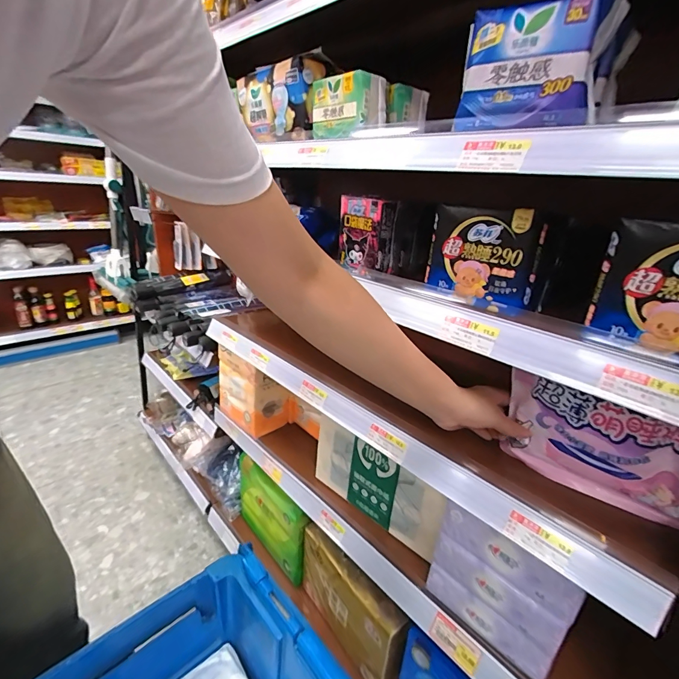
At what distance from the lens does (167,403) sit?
4.793 feet

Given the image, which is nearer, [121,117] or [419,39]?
[121,117]

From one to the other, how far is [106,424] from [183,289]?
2.798 ft

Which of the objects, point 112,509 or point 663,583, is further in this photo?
point 112,509

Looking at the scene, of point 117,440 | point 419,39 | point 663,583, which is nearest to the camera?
point 663,583

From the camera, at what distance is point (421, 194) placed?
21.78 inches

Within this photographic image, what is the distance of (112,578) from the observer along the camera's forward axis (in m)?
1.040

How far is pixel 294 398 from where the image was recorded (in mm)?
908

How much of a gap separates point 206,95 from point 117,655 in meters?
0.395

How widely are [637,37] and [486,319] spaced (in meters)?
0.285

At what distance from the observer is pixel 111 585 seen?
1023 millimetres

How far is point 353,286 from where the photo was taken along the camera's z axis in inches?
14.21

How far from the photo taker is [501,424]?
45.0cm

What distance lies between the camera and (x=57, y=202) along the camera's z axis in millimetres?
2262

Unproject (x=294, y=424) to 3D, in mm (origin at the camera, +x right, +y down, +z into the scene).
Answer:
(-114, 218, 942)

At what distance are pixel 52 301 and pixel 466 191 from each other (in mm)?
2538

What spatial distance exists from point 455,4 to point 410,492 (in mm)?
758

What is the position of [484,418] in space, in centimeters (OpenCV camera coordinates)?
(17.5, 9.5, 43.9)

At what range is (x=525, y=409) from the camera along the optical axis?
462 millimetres

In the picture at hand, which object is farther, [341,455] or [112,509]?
[112,509]

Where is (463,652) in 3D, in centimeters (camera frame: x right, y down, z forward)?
(17.2, 43.2, 50.6)

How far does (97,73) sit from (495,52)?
0.320 metres

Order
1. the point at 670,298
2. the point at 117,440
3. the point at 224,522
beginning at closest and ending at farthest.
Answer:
1. the point at 670,298
2. the point at 224,522
3. the point at 117,440
